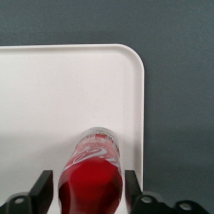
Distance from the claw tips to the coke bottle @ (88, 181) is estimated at 0.8cm.
